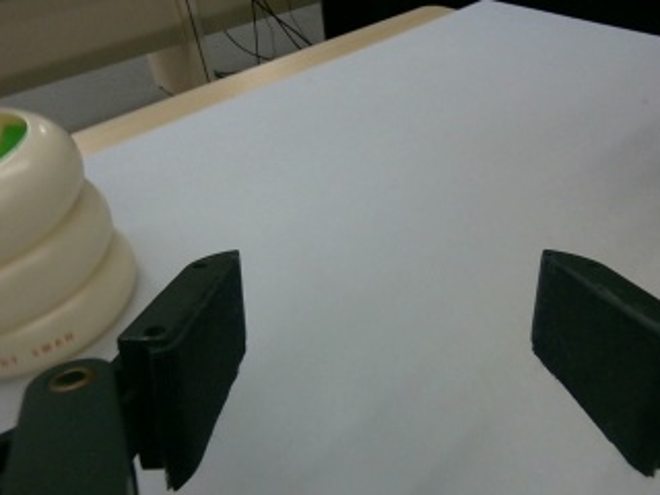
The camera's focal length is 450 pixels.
[INFO] depth to the surface at <438, 242>: 268 mm
[INFO] sensor-to-surface at <522, 163> distance: 323 mm
[INFO] range to the surface at <491, 366>: 205 mm
[INFO] the surface at <454, 130> → the surface at <438, 242> length: 138 mm
